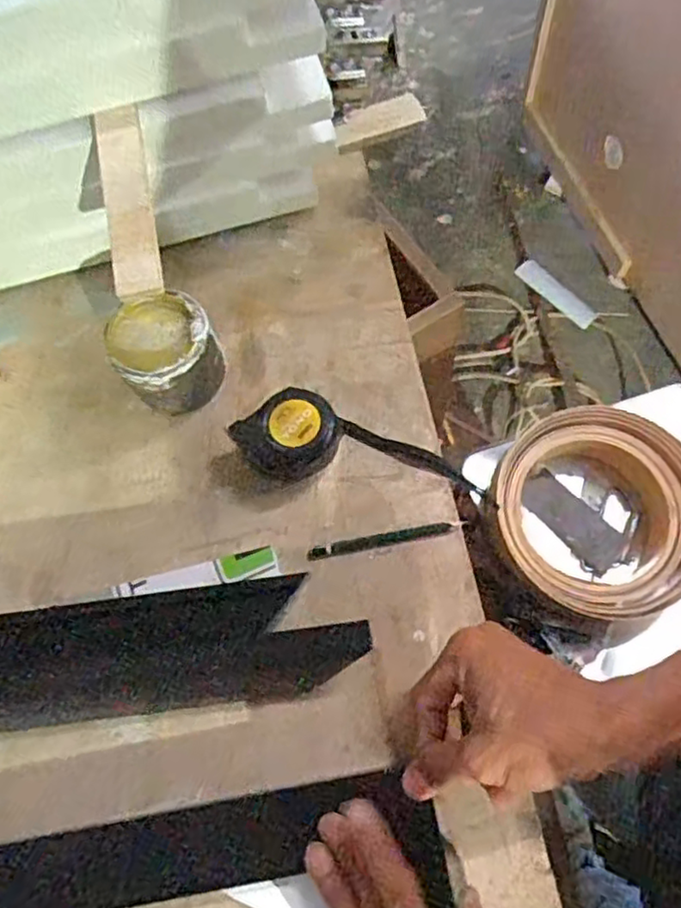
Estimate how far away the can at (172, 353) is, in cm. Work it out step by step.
Edges: (166, 290), (166, 415)
Real span parallel to the image plane ≈ 9.1 cm
Apparent span = 415 - 290 = 125 px
Focal length ≈ 680 px
Depth = focal length × real span / apparent span = 680 × 9.1 / 125 = 49.5 cm
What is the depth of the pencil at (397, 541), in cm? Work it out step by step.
Edges: (306, 554), (468, 524)
Real span parallel to the image plane ≈ 11.3 cm
Apparent span = √((468 - 306)² + (554 - 524)²) = 165 px
Depth = focal length × real span / apparent span = 680 × 11.3 / 165 = 46.6 cm
